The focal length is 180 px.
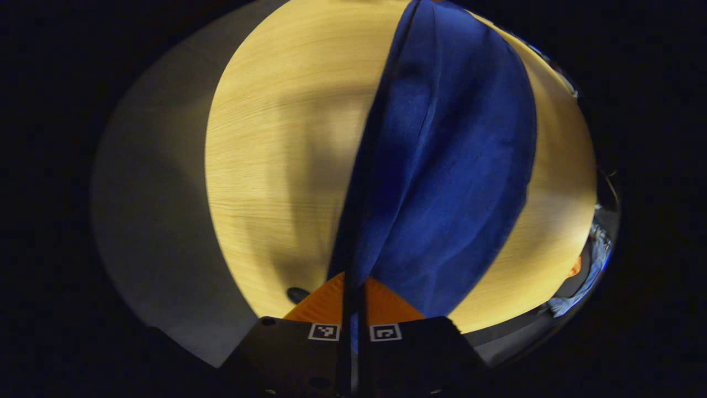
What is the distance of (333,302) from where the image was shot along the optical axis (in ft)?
0.304

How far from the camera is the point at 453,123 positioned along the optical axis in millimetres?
129

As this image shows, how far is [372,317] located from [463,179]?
0.147m

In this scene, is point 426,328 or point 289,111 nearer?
point 426,328

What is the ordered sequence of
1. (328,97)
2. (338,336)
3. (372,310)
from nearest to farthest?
(338,336) → (372,310) → (328,97)

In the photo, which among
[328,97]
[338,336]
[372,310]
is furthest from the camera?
[328,97]

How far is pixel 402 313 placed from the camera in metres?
0.078

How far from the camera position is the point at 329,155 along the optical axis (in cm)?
16.2

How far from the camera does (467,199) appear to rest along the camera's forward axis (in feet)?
0.482

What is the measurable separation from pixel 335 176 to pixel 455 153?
0.115 metres

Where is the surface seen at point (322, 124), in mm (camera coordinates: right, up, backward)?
(-29, 86, -154)

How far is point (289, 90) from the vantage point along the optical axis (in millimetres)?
148

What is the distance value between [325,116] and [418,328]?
193 mm

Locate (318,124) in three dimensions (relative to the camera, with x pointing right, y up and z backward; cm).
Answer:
(-3.3, 8.7, -15.5)

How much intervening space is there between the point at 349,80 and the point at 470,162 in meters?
0.147

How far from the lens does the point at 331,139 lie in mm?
157

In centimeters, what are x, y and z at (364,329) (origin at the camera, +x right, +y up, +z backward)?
(0.5, -6.7, -6.2)

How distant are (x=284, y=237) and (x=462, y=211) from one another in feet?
0.658

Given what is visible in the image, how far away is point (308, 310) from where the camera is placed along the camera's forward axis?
8.1cm

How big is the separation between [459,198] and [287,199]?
0.581 feet

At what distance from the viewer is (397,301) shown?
93 millimetres

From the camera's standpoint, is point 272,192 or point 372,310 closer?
point 372,310
